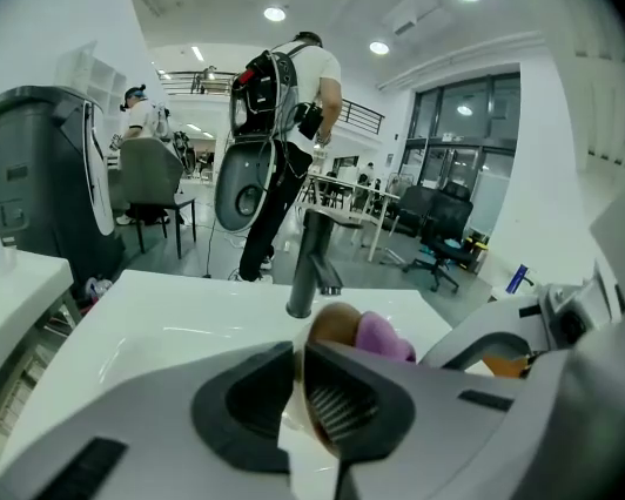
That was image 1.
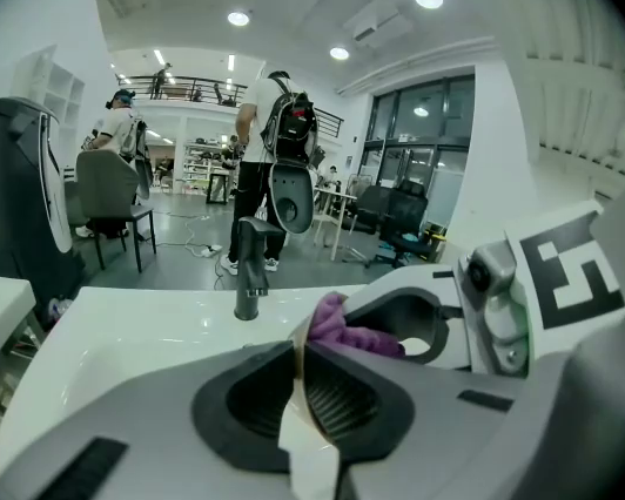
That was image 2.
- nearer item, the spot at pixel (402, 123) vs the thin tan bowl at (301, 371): thin tan bowl at (301, 371)
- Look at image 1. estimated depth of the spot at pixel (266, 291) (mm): 306
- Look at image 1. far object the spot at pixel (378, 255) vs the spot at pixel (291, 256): spot at pixel (378, 255)
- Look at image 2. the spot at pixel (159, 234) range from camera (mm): 1411
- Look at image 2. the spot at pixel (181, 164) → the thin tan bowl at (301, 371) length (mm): 5016
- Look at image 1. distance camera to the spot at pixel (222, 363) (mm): 66
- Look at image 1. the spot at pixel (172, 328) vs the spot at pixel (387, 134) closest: spot at pixel (172, 328)
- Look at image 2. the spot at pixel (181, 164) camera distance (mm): 3380
